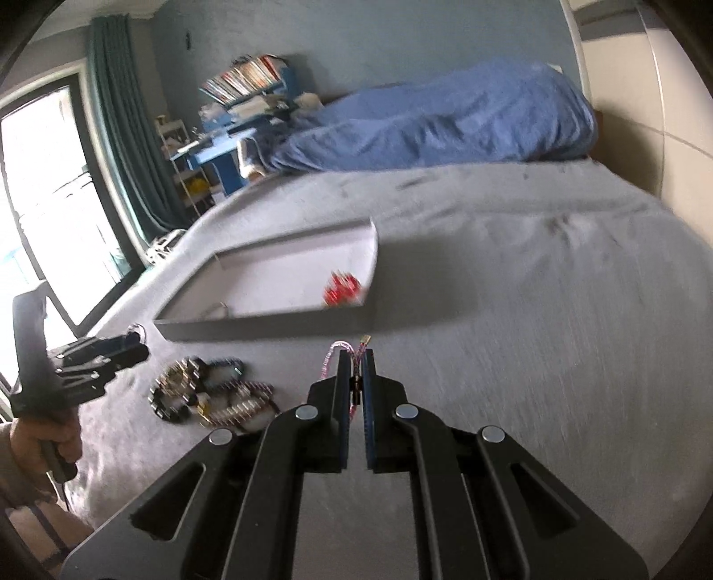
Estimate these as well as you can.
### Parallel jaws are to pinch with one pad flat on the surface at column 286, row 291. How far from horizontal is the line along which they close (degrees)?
about 89 deg

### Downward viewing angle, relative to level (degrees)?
about 35 deg

